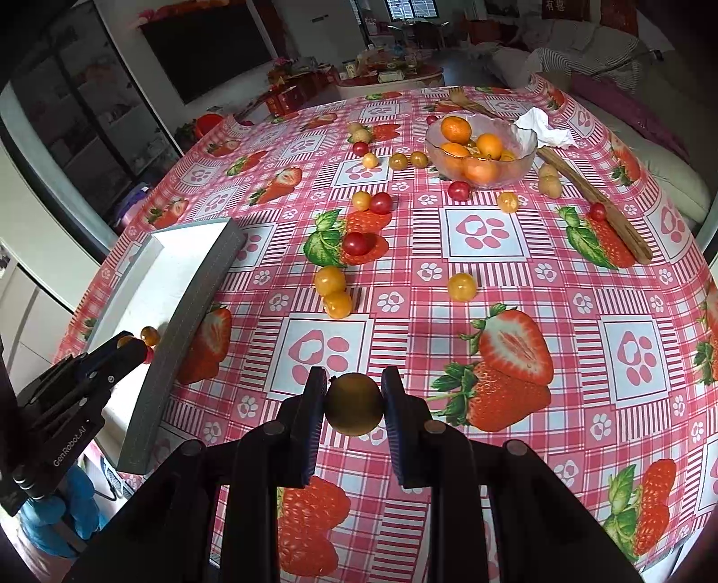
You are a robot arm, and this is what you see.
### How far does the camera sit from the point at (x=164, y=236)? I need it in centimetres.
34.7 centimeters

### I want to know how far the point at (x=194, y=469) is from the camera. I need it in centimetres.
5.4 centimeters

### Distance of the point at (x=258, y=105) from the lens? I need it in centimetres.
225.0 centimeters

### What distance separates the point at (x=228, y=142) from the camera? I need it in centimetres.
56.2 centimeters

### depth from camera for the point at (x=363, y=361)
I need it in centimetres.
18.7 centimeters

